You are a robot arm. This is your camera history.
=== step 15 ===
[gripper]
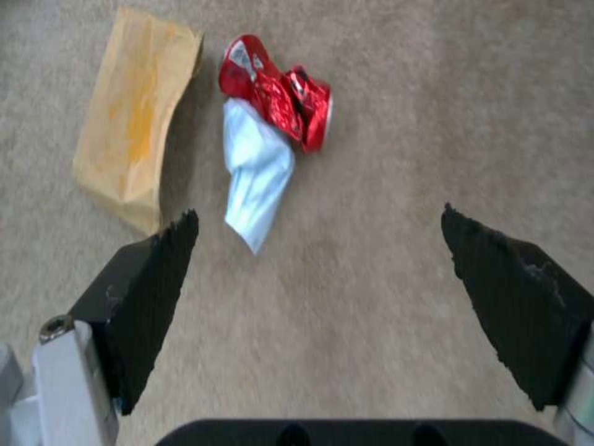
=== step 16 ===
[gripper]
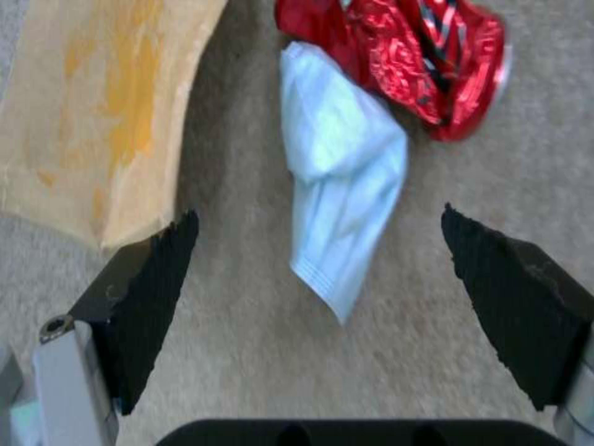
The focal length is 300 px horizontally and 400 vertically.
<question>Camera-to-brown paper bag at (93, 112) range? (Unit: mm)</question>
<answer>Depth: 140 mm.</answer>
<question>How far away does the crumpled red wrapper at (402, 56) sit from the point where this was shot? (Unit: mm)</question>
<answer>The camera is 161 mm from the crumpled red wrapper at (402, 56).</answer>
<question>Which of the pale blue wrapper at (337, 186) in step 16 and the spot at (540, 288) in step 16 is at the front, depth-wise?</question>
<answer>The spot at (540, 288) in step 16 is closer to the camera.</answer>
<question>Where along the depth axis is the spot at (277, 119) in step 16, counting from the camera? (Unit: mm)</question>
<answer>198 mm from the camera.</answer>
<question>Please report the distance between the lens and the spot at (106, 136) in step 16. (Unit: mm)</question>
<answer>It's 139 mm away.</answer>
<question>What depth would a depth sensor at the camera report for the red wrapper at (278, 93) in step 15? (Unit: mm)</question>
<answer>Its depth is about 308 mm.</answer>
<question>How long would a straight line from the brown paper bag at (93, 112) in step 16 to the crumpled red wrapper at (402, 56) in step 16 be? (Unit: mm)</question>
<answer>Somewhere around 155 mm.</answer>
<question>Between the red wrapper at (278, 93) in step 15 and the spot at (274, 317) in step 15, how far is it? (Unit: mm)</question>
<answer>That's roughly 174 mm.</answer>
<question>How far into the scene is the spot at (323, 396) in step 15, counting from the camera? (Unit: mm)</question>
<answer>302 mm or so.</answer>
